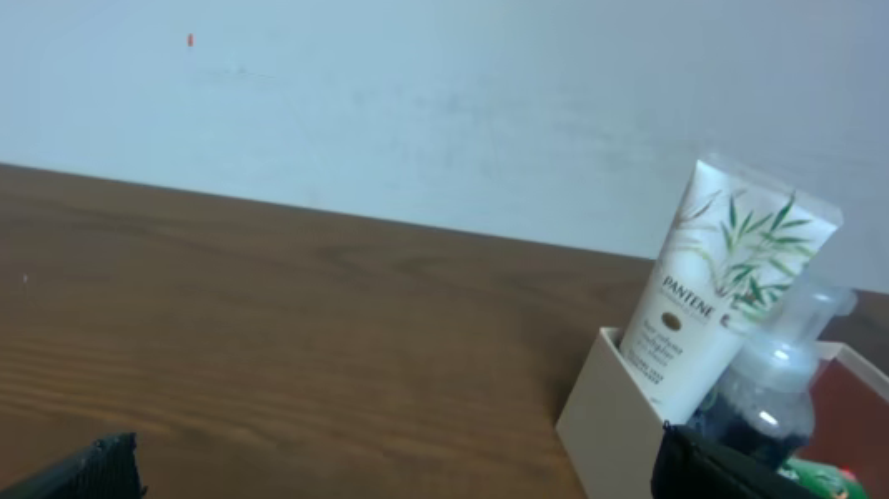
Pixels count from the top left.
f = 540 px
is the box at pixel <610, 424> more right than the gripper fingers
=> Yes
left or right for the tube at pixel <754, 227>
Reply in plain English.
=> For alignment with the tube at pixel <754, 227>, the direction of travel is right.
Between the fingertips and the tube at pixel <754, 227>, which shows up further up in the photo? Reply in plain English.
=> In the photo, the tube at pixel <754, 227> appears further up.
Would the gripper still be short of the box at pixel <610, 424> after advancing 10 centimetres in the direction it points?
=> Yes
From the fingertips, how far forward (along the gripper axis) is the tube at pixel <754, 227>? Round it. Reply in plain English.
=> The along-axis distance from the fingertips to the tube at pixel <754, 227> works out to 17 centimetres.
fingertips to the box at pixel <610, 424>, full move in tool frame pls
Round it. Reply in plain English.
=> Measured from the fingertips in the gripper's frame, the box at pixel <610, 424> lies 13 centimetres right, 15 centimetres down and 18 centimetres forward.
